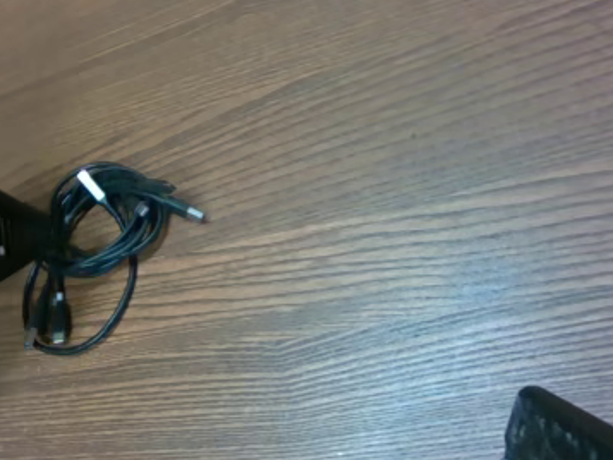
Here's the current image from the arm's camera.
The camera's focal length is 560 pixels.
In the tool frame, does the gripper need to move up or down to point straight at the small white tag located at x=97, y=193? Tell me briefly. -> It's down.
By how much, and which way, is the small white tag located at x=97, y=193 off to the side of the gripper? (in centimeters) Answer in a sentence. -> The side offset from the fingertips to the small white tag located at x=97, y=193 works out to 11.3 centimeters to the left.
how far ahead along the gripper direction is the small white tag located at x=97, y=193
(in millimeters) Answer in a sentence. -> In the gripper's forward direction, the gap from the tips to the small white tag located at x=97, y=193 measures 329 millimeters.
